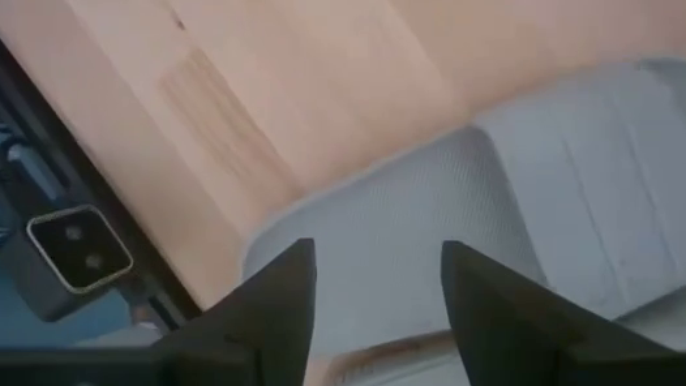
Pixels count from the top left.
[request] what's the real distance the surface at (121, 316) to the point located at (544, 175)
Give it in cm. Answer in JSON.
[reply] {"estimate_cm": 23.4}
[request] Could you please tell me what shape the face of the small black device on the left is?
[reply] Its face is roughly square with rounded corners.
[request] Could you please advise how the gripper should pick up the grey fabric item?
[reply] Pinch it gently by an edge or fold and lift it slowly, as it looks soft and may shift or unfold.
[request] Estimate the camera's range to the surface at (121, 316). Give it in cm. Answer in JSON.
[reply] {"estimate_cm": 24.3}
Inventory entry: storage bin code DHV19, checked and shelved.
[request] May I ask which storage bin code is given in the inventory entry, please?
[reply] The code is DHV19.
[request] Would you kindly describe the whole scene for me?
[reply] A grey, fabric-like item lies on a light wooden surface, with the two dark fingers of a gripper reaching in from the bottom. At the left, past a dark edge, there is a small black device with a light rim against a bluish area. The picture is a little blurry.
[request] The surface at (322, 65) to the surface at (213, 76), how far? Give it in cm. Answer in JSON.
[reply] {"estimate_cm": 6.1}
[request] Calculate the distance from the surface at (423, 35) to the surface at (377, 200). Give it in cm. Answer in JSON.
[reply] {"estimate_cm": 8.6}
